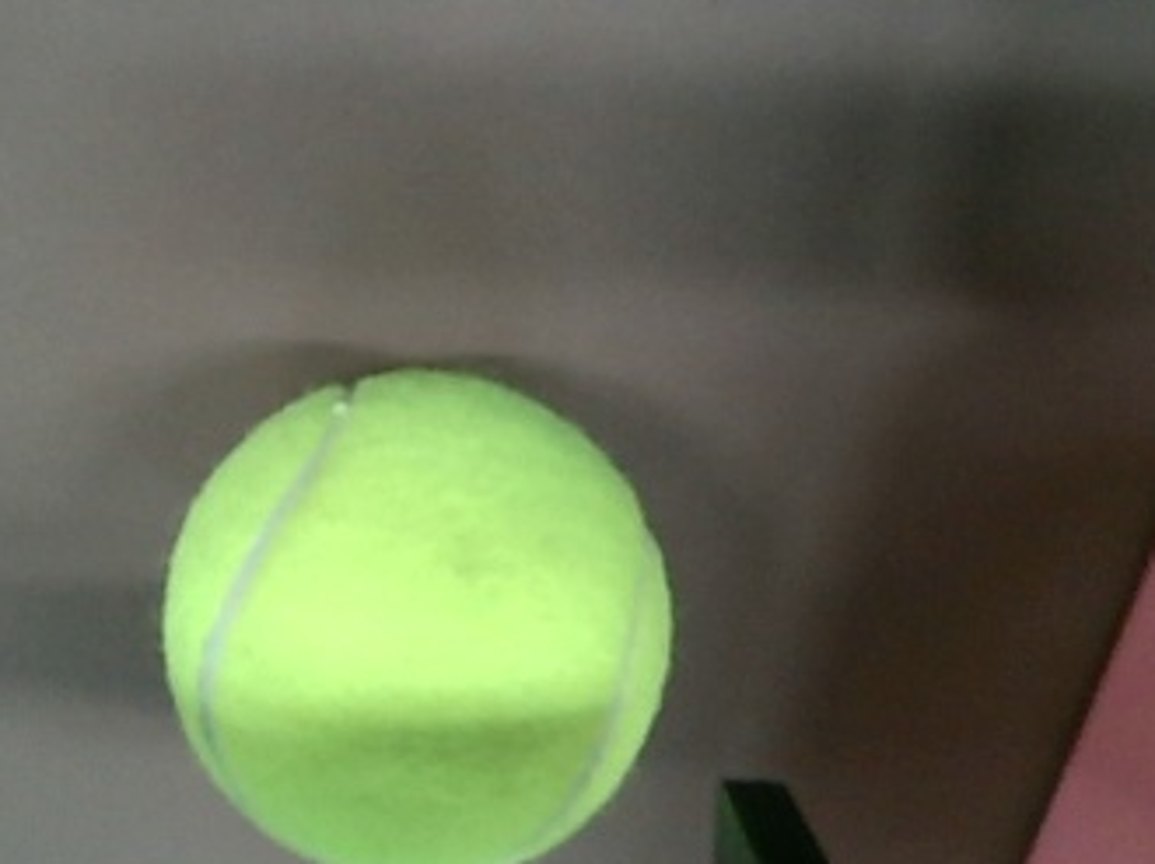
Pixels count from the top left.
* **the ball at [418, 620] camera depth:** 0.151 m.
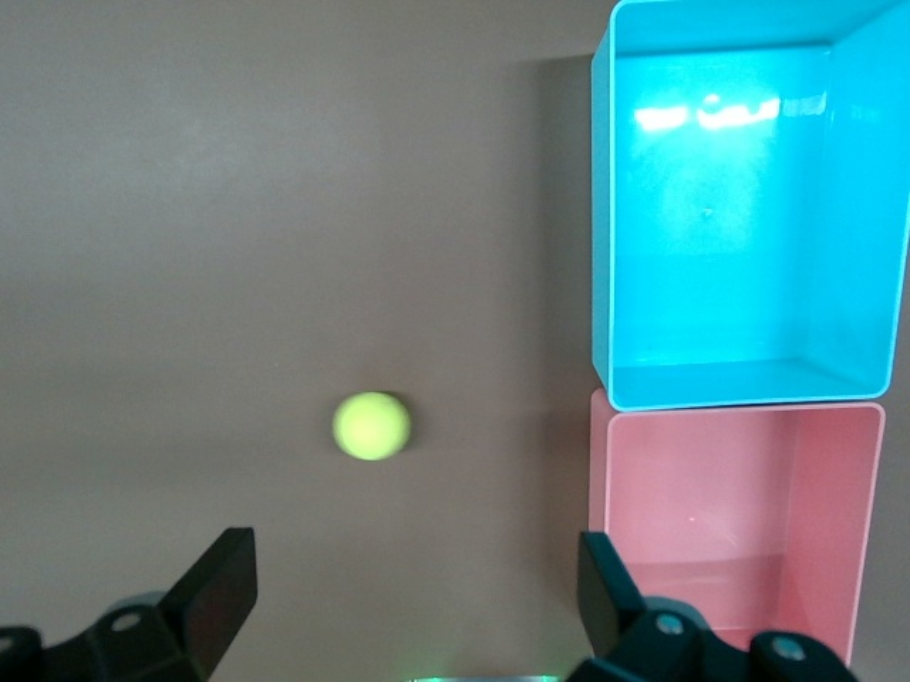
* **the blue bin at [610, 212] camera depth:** 0.434 m.
